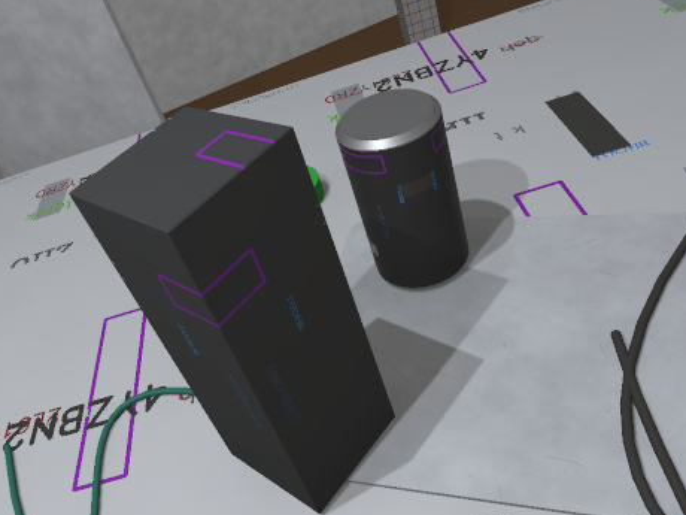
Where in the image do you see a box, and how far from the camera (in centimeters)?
(245,293), 28.2 centimeters

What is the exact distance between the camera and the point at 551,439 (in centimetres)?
36.9

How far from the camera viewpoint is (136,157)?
0.294 m

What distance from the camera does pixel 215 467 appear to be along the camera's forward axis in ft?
1.350

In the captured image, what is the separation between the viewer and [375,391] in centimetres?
37.9

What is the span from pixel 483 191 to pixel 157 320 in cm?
30.3

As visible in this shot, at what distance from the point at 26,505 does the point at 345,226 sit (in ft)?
0.981

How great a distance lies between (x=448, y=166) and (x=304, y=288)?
0.527ft

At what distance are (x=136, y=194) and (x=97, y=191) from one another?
0.073ft

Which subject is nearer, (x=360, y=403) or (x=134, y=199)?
(x=134, y=199)

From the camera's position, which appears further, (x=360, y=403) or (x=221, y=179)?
(x=360, y=403)

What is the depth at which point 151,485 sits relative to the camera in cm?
41.3

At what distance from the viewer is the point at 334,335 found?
1.106 ft

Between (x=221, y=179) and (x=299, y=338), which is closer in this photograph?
(x=221, y=179)

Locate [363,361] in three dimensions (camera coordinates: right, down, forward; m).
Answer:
(0.010, 0.054, 0.362)

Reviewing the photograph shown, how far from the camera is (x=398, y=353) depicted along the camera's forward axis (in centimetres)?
43.9

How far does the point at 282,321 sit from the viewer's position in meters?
0.305

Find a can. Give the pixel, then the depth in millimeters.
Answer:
(404, 187), 416 millimeters

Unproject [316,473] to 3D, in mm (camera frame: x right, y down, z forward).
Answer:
(-14, 111, 357)
